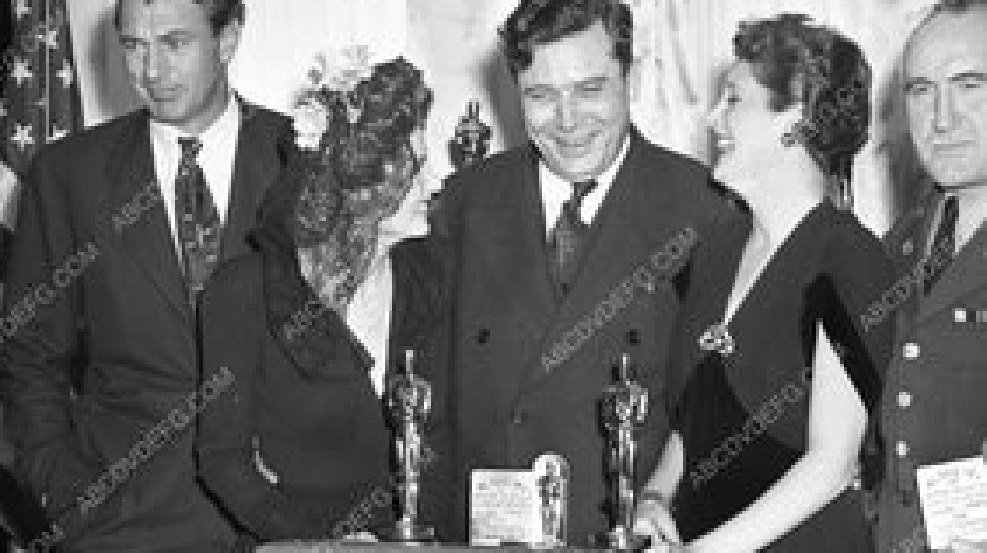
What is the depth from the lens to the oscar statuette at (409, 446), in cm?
301.6
